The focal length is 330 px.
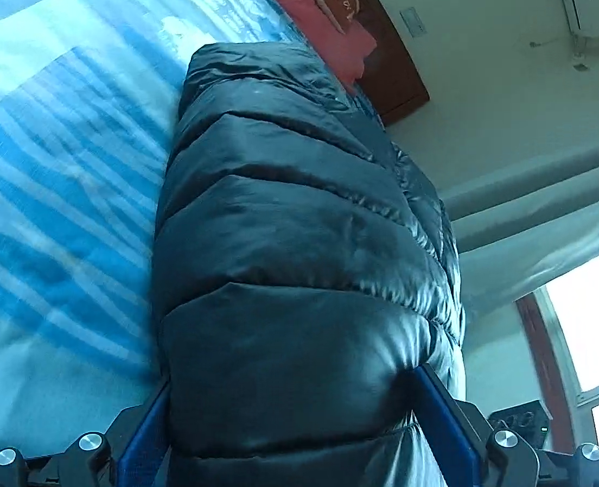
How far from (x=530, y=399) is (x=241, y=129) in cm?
99.6

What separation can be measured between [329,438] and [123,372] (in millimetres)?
78

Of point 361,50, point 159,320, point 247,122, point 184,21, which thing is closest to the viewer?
point 159,320

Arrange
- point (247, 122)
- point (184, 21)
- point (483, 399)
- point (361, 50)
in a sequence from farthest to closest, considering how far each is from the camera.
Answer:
point (361, 50), point (483, 399), point (184, 21), point (247, 122)

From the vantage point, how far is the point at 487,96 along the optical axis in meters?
1.427

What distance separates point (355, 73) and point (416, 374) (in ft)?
4.464

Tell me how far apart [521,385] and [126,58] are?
1.073 m

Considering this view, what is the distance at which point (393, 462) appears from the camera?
8.5 cm

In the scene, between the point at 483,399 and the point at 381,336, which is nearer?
the point at 381,336

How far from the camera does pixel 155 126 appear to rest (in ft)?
0.573

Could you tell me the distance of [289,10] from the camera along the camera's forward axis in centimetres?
91.8

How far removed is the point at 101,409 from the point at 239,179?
0.101 metres

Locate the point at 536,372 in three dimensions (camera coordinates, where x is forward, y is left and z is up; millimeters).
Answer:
(731, -692, -348)

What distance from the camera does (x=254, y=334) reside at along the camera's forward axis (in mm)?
98

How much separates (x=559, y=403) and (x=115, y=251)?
1.047 m

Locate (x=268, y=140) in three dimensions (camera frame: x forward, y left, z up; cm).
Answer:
(14.7, 1.4, 4.7)

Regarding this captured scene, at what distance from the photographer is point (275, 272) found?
0.355 ft

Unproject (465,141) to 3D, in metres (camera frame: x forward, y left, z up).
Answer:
(1.334, -0.745, 0.481)

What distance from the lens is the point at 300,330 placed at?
100mm

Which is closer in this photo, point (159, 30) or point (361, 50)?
point (159, 30)

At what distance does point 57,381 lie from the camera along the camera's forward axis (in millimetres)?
79

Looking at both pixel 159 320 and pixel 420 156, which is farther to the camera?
pixel 420 156

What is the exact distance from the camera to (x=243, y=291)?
10.4 cm
